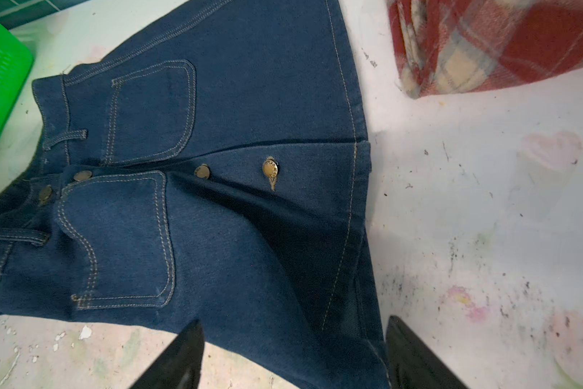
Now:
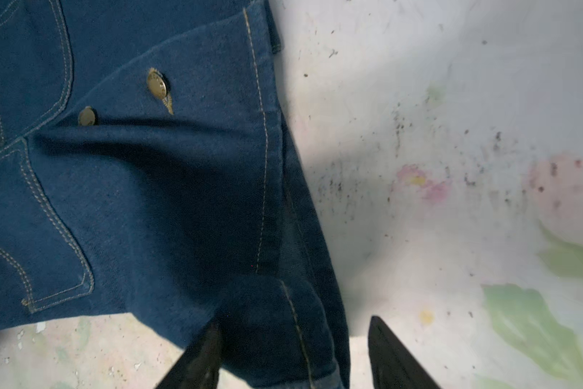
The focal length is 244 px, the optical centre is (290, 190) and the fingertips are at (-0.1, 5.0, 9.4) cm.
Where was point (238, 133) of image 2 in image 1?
[325, 221]
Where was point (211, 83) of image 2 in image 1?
[316, 182]
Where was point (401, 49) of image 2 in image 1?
[461, 200]
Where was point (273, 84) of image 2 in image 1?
[362, 195]
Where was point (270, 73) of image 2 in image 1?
[365, 190]
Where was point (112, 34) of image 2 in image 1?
[236, 116]
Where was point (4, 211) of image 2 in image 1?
[118, 219]
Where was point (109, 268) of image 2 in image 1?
[189, 291]
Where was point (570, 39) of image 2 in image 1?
[581, 233]
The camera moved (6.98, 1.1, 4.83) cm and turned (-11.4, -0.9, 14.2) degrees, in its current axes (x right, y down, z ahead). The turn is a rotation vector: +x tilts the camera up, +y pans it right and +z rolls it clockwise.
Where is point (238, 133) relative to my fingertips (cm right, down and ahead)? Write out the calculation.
Same point in image 1: (325, 221)
Lens distortion: small
Corrected for the turn = (325, 221) rotated by (11.4, 0.9, -14.2) degrees = (329, 163)
Disparity in x = 329 - 238 = 91 px
Pixels from centre = 329 - 290 = 39 px
Depth = (focal length * move right - pixels from centre * move ahead) / disparity = (244 * 6.98 - 39 * 4.83) / 91 = (1703.12 - 188.37) / 91 = 1514.75 / 91 = 16.6 cm
Right of the camera ~ -3.6 cm
Down from the camera ~ -3.6 cm
Offset = (right, down, depth) - fingertips = (-3.6, -3.6, 16.6) - (-0.1, 5.0, 9.4) = (-3.5, -8.6, 7.2) cm
Would closing now pinch that exact spot? no
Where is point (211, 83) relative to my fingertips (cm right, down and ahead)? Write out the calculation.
Same point in image 1: (316, 182)
Lens distortion: small
Corrected for the turn = (316, 182) rotated by (11.4, 0.9, -14.2) degrees = (312, 126)
Disparity in x = 312 - 211 = 101 px
Pixels from centre = 312 - 290 = 22 px
Depth = (focal length * move right - pixels from centre * move ahead) / disparity = (244 * 6.98 - 22 * 4.83) / 101 = (1703.12 - 106.26) / 101 = 1596.86 / 101 = 15.8 cm
Right of the camera ~ -5.1 cm
Down from the camera ~ -6.5 cm
Offset = (right, down, depth) - fingertips = (-5.1, -6.5, 15.8) - (-0.1, 5.0, 9.4) = (-5.0, -11.5, 6.4) cm
Would closing now pinch that exact spot? no
